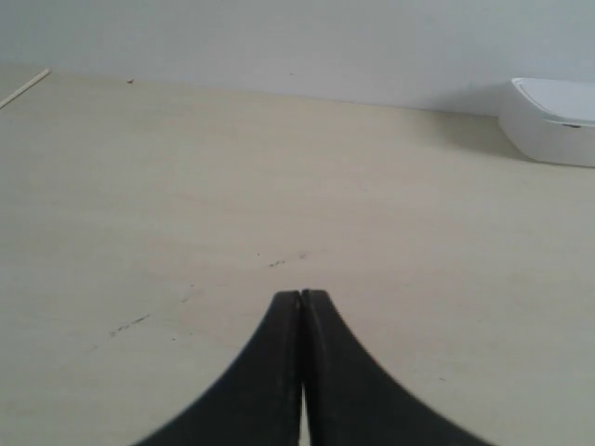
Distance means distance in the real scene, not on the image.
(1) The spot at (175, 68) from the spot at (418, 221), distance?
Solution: 41.1 cm.
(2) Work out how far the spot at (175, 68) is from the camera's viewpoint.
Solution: 65.0 cm.
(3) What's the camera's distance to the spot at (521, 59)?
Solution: 61.3 cm.
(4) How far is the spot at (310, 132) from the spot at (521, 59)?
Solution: 29.9 cm.
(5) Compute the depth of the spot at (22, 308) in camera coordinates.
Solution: 32.1 cm.
